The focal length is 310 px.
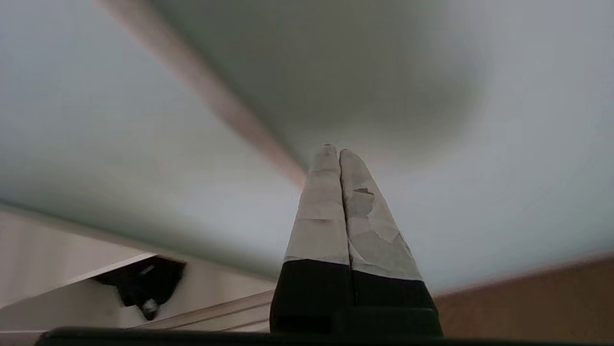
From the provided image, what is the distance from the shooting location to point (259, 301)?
33.31 inches

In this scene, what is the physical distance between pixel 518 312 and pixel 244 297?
26.89 inches

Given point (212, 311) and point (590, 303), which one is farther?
point (212, 311)

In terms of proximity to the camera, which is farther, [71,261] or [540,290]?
[540,290]

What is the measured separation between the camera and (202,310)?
891 millimetres

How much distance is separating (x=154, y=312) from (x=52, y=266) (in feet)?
1.685

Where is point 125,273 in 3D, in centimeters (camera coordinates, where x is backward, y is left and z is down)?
(-91.0, 54.3, 29.3)

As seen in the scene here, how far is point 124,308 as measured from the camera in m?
0.991

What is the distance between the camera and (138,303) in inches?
34.99

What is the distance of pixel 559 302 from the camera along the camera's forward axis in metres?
0.693

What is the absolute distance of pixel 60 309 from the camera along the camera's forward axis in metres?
0.854

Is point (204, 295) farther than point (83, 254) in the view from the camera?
Yes

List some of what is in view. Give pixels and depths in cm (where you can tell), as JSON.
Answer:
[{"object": "teal door glass", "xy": [503, 168]}, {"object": "bag", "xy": [144, 283], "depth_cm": 91.8}]

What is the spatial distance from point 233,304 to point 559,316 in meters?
0.795

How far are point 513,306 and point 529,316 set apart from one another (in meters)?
0.035

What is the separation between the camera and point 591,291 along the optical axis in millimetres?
686

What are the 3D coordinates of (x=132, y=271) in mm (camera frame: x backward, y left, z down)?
(-920, 530, 289)

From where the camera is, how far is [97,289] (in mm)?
971
